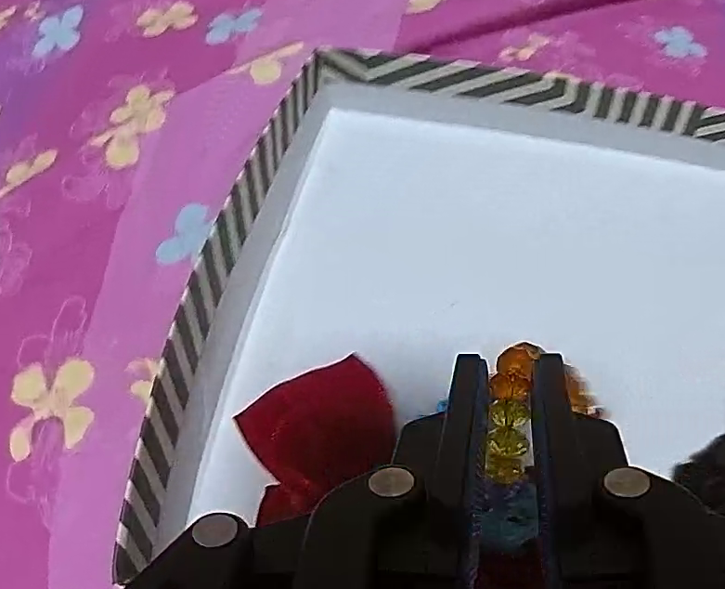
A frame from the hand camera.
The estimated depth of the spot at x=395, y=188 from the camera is 9 inches.
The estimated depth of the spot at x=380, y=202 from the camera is 9 inches.
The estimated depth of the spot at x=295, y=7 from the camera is 13 inches.
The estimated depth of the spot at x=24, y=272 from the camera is 9 inches.
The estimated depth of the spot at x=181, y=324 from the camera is 7 inches.
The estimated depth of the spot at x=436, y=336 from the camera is 8 inches.
